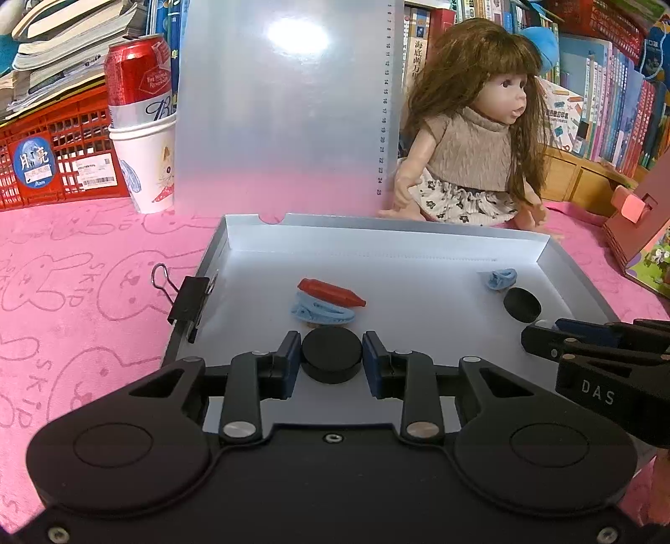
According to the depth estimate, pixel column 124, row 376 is 14 centimetres from the camera.
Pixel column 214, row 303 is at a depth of 19 centimetres.
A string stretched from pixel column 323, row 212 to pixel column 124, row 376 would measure 23 centimetres.
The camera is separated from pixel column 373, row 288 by 22 centimetres.
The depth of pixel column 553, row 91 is 31 centimetres.
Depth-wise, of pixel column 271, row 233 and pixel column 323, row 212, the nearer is pixel column 271, row 233.
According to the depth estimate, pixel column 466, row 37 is 21 centimetres from the camera.
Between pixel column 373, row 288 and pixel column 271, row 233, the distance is 9 centimetres.
